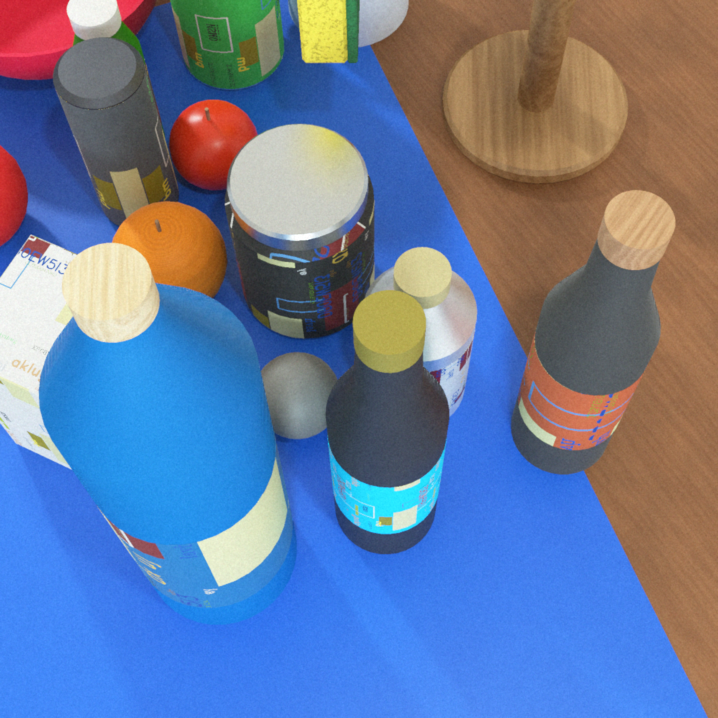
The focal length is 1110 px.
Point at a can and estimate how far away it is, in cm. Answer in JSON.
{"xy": [115, 125], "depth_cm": 64.8}
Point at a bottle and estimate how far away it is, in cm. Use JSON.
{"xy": [171, 435], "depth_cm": 41.2}
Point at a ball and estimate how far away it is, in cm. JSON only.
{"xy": [298, 393], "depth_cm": 64.0}
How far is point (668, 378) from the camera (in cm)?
69.7
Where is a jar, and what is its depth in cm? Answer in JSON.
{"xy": [301, 228], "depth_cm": 60.9}
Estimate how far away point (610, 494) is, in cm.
66.3
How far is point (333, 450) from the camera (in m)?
0.545
